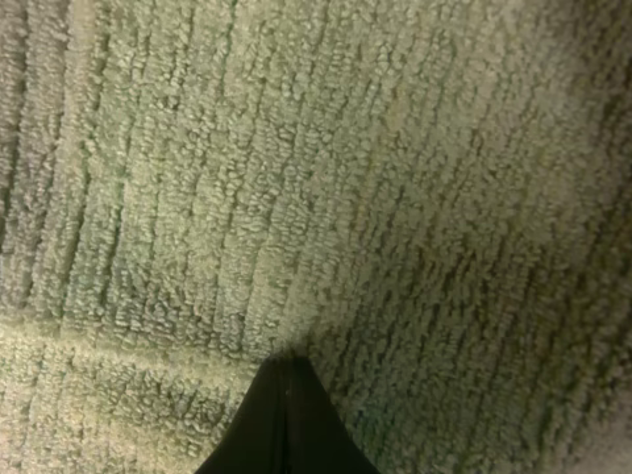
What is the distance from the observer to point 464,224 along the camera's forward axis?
8.1 centimetres

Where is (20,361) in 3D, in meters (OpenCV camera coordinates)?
(-0.067, 0.028, 0.091)

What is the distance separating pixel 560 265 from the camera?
8.2 centimetres

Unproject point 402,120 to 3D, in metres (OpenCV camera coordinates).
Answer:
(0.015, -0.021, 0.077)

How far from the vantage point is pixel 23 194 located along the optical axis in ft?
0.273

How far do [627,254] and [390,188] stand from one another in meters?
0.044

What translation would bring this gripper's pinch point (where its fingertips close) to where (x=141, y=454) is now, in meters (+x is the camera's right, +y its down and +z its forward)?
(-0.032, 0.016, 0.001)

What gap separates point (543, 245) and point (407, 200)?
2.6 cm

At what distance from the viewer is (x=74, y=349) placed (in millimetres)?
90

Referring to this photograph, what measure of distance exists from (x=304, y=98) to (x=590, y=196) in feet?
0.176

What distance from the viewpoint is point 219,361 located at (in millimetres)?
90

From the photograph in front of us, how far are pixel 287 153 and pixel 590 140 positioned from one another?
0.053m

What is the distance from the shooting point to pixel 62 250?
85mm

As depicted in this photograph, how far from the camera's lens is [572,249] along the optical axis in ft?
0.268

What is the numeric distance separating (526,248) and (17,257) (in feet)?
0.336

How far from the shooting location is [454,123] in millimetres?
77

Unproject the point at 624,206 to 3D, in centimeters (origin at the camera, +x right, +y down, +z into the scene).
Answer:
(5.4, -0.5, 8.0)

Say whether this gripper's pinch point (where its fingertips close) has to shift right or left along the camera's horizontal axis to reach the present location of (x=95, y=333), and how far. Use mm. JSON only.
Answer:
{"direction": "left", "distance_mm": 40}

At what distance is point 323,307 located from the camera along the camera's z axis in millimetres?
86

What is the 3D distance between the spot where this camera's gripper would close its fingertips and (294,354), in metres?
0.012
